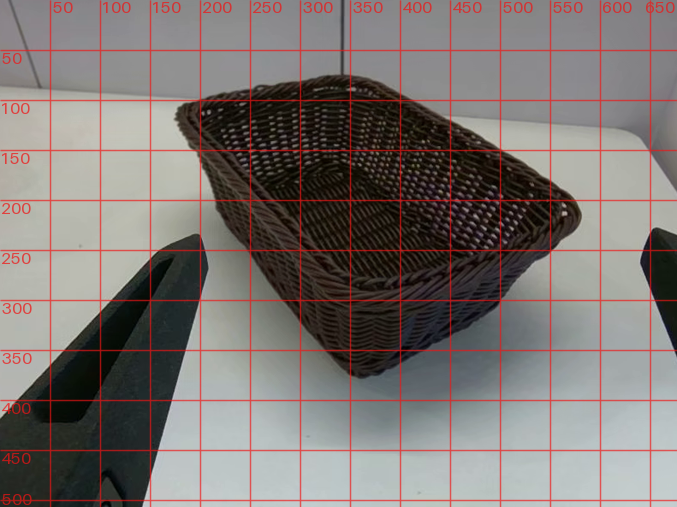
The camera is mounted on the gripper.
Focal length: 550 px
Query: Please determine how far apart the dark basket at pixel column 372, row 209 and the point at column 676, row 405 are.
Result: The 3D distance between the dark basket at pixel column 372, row 209 and the point at column 676, row 405 comes to 28.2 cm.
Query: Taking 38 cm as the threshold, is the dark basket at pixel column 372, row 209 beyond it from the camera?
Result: yes
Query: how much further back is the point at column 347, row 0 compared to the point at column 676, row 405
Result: The extra depth of the point at column 347, row 0 over the point at column 676, row 405 is 30.8 cm.
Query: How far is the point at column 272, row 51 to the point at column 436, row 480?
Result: The estimated distance from the point at column 436, row 480 to the point at column 272, row 51 is 55.7 cm.
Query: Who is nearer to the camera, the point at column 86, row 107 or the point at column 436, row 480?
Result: Comparing the point at column 86, row 107 with the point at column 436, row 480, the nearer to the camera is the point at column 436, row 480.
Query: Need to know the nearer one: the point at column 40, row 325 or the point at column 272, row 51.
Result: Of the point at column 40, row 325 and the point at column 272, row 51, the shallower in depth is the point at column 40, row 325.
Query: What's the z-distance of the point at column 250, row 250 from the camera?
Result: In camera coordinates, the point at column 250, row 250 has a depth of 44.6 cm.
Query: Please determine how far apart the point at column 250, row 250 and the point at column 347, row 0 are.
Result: The direct distance between the point at column 250, row 250 and the point at column 347, row 0 works out to 35.3 cm.
